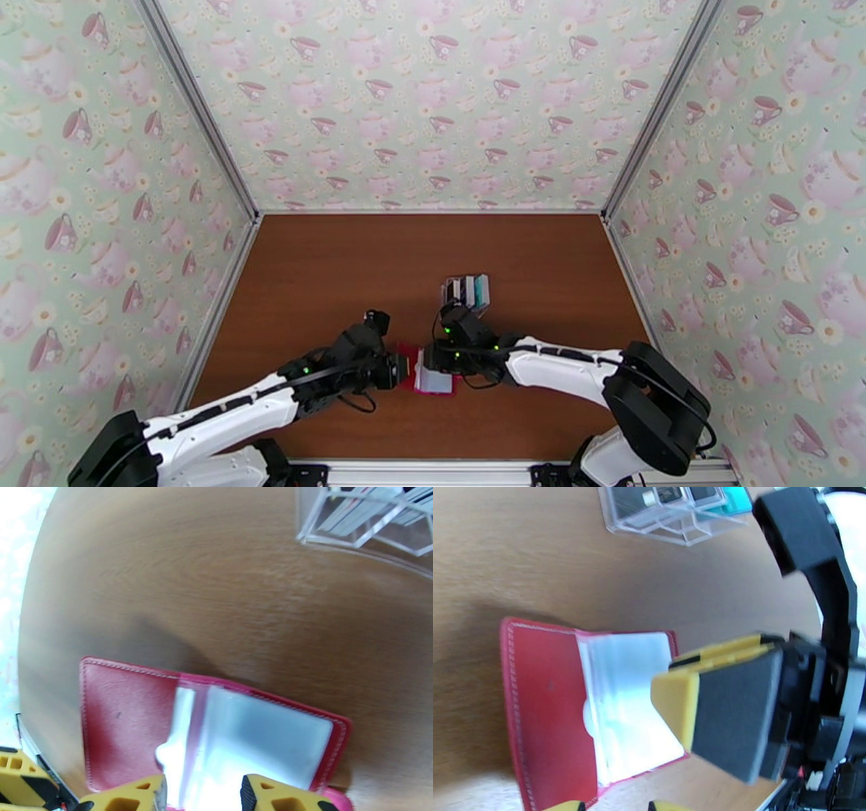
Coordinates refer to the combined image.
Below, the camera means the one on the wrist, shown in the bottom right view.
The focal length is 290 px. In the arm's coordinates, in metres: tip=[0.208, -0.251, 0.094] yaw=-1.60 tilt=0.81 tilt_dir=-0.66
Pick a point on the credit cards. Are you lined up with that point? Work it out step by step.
Credit cards: at (634, 703)
Spot straight below the gripper: (547, 763)
Error right in the image: about 0.056 m
Error up in the image: about 0.038 m
Image right, in the arm's axes = (cos(yaw), sin(yaw)) = (cos(-1.60), sin(-1.60)) = (-0.029, -1.000)
Image up, in the arm's axes = (-sin(yaw), cos(yaw)) = (1.000, -0.029)
Move = error right * image right + error up * image up = 0.056 * (-0.029, -1.000) + 0.038 * (1.000, -0.029) = (0.036, -0.057) m
Target = tip + move = (0.208, -0.251) + (0.036, -0.057) = (0.244, -0.308) m
Distance to move = sqrt(0.036^2 + (-0.057)^2) = 0.067 m
Lined up (within 0.02 m)? 0.067 >= 0.02, so no
